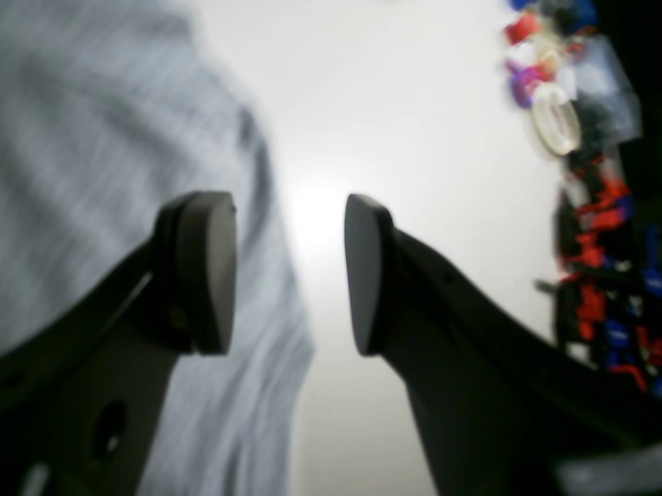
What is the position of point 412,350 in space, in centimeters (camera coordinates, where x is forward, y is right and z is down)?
(8.4, 1.7, 2.2)

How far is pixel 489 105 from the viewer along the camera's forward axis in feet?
1.78

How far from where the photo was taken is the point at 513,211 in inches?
20.18

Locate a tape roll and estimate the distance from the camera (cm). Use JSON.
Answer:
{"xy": [558, 125], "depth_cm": 65.0}

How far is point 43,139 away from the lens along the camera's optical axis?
0.557 ft

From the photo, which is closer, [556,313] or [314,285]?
[314,285]

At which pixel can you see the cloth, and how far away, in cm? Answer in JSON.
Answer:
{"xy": [20, 137], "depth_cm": 16.3}

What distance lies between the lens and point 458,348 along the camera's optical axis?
0.223 ft

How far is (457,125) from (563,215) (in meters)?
0.26

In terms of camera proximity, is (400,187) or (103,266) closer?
(103,266)

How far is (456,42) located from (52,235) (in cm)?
53.4

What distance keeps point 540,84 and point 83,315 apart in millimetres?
736

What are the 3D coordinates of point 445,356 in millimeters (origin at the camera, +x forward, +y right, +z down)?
(72, 21, 20)

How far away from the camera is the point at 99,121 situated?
190 mm

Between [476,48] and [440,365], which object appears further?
[476,48]

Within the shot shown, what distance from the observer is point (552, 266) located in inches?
21.55

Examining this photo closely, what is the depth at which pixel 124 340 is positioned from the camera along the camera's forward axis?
68mm

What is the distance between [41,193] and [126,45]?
0.346 feet

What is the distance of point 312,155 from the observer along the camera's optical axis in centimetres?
29.2
